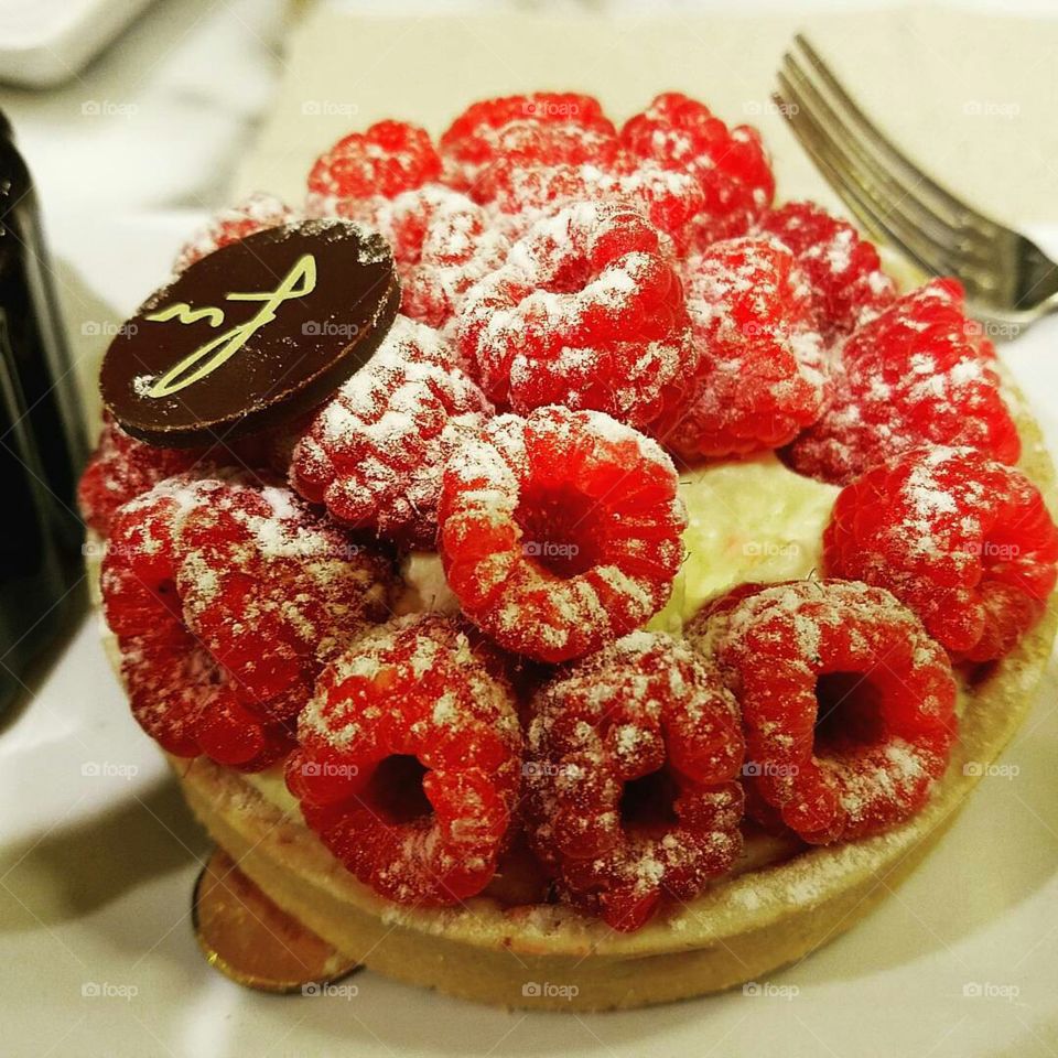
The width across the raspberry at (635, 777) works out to 2 centimeters.
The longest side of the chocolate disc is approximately 3 centimeters.
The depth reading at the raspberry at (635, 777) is 12 centimeters.
